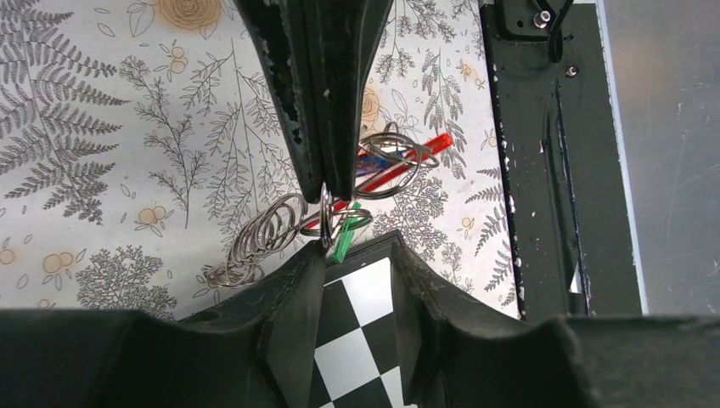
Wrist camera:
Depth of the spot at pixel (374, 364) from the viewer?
Approximately 0.246 m.

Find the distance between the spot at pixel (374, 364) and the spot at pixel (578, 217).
Approximately 0.218 m.

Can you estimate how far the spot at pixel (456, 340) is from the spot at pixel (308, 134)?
Approximately 0.048 m.

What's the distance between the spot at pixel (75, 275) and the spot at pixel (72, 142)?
Approximately 0.085 m.

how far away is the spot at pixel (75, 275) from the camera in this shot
Approximately 0.227 m.

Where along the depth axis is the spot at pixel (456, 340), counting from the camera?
Approximately 0.053 m.

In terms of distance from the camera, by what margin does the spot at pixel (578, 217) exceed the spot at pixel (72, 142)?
Approximately 0.084 m.

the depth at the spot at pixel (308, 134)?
Approximately 0.076 m.

